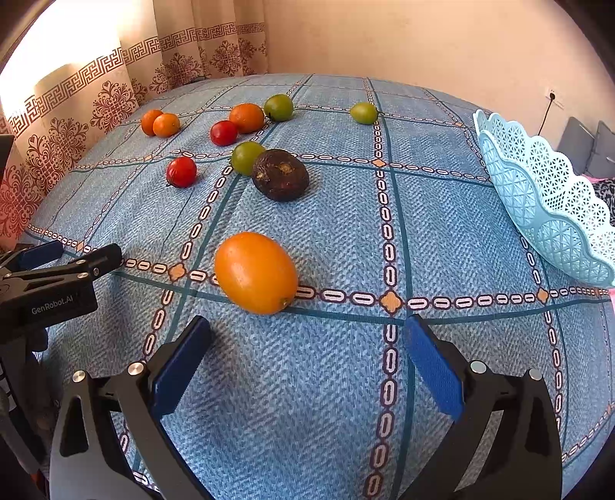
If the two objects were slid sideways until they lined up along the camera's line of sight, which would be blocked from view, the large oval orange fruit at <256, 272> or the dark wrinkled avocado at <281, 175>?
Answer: The dark wrinkled avocado.
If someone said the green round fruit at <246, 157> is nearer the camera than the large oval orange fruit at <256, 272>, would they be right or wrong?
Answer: Wrong.
